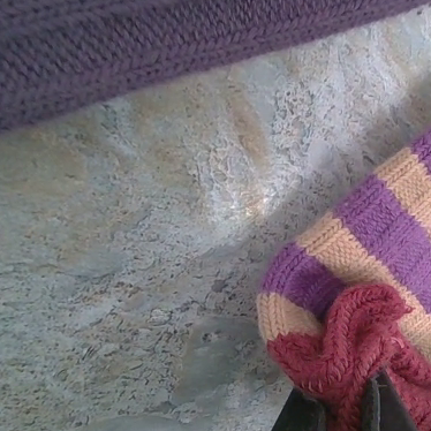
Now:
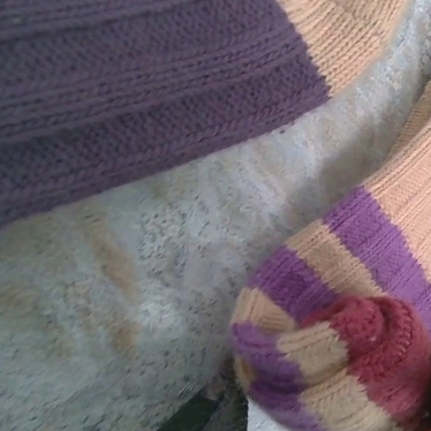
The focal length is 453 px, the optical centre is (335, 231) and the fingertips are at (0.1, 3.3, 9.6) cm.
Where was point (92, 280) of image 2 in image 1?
[230, 148]
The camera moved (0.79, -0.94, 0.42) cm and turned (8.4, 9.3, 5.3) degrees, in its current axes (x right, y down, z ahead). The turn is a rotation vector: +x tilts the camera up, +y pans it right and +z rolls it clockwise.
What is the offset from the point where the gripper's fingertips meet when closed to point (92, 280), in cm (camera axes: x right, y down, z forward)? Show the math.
In image 1: (230, 148)
Lens distortion: small
With the camera's turn undone = (230, 148) rotated by (-8.4, -9.3, -5.3) degrees = (146, 227)
Disparity in x = 146 - 92 = 54 px
Pixels from centre = 146 - 335 = -189 px
Depth = (focal length * move right - pixels from centre * move ahead) / disparity = (453 * 0.79 - (-189) * 0.42) / 54 = (357.87 - (-79.38)) / 54 = 437.25 / 54 = 8.1 cm
Right of the camera = (x - centre x) * depth / focal length = (92 - 335) * 8.1 / 453 = -4.3 cm
Down from the camera = (y - centre y) * depth / focal length = (280 - 231) * 8.1 / 453 = 0.9 cm
Offset = (right, down, depth) - fingertips = (-4.3, 0.9, 8.1) - (0.1, 3.3, 9.6) = (-4.4, -2.4, -1.5) cm
Between the fingers? no
